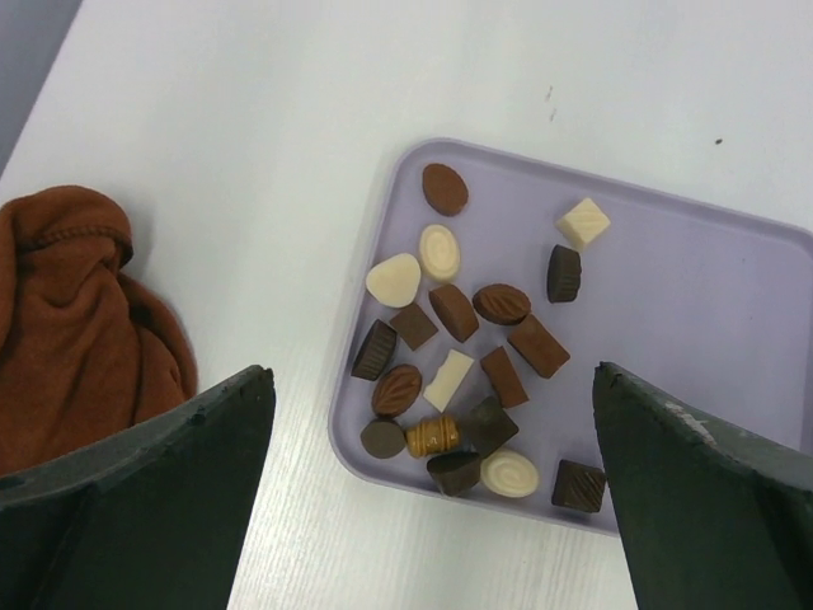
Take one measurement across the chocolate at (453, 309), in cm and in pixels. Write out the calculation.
True size ≈ 3.5 cm
Opposite edges: (439, 287), (470, 336)
Apparent size = √((470 - 439)² + (336 - 287)²) = 58 px
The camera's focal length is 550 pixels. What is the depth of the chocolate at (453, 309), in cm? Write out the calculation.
Depth = focal length · true size / apparent size = 550 · 3.5 / 58 = 33.2 cm
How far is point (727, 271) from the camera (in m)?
0.368
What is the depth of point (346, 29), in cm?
38.3
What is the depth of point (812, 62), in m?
0.410
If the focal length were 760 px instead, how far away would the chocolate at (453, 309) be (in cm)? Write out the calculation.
Depth = focal length · true size / apparent size = 760 · 3.5 / 58 = 45.9 cm
